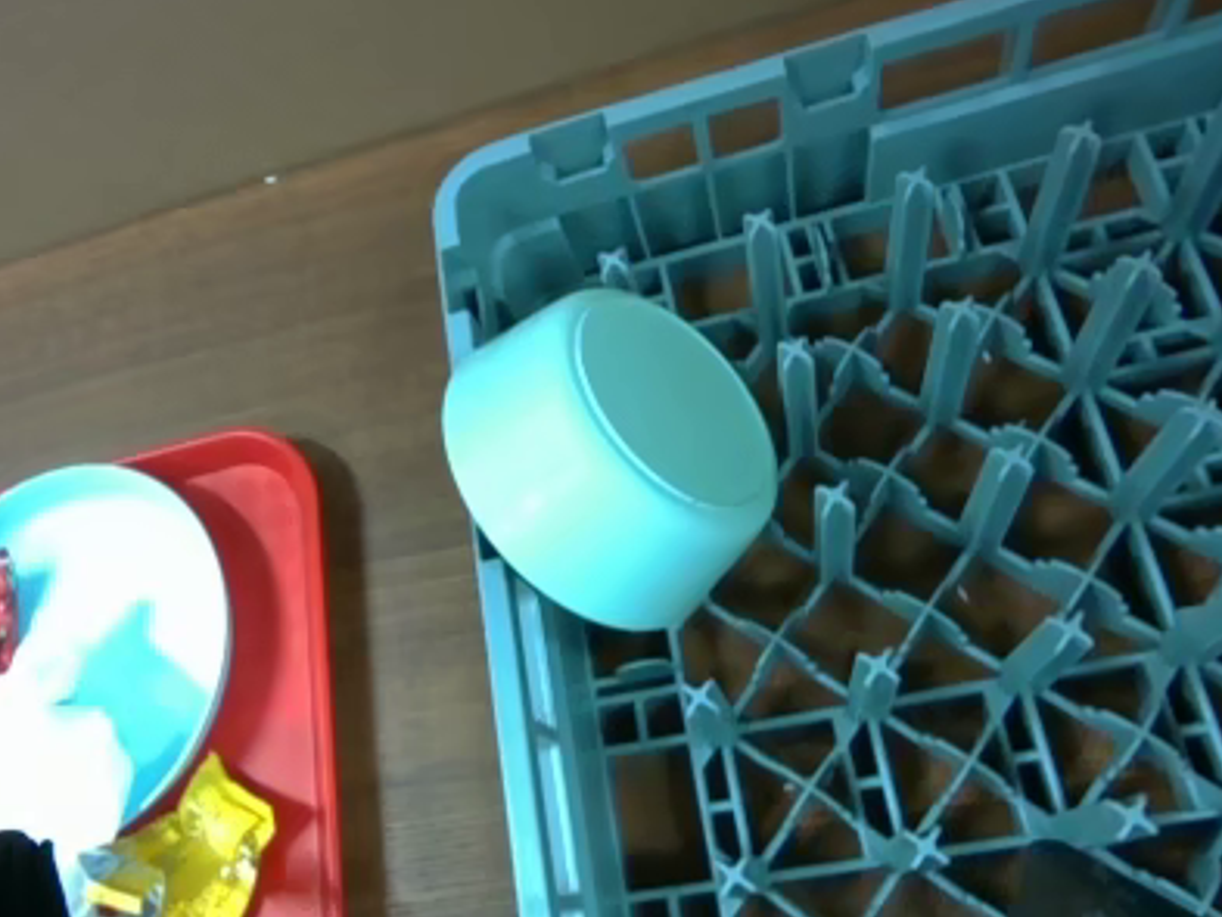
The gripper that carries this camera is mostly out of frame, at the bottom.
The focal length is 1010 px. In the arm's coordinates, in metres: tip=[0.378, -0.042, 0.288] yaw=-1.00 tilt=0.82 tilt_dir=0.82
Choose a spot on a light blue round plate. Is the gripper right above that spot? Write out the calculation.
Light blue round plate: at (104, 536)
Where the gripper would land: (728, 894)
Offset right in the picture ≈ -0.290 m
Offset up in the picture ≈ 0.160 m
Picture right, in the arm's axes = (cos(yaw), sin(yaw)) = (cos(-1.00), sin(-1.00)) = (0.540, -0.841)
Picture up, in the arm's axes = (-sin(yaw), cos(yaw)) = (0.841, 0.540)
Move = offset right × picture right + offset up × picture up = -0.290 × (0.540, -0.841) + 0.160 × (0.841, 0.540) = (-0.022, 0.330) m
Goal = tip + move = (0.378, -0.042) + (-0.022, 0.330) = (0.356, 0.288) m
Length of the move = √((-0.022)² + 0.330²) = 0.331 m
Lined up (within 0.02 m)? 0.331 ≥ 0.02, so no
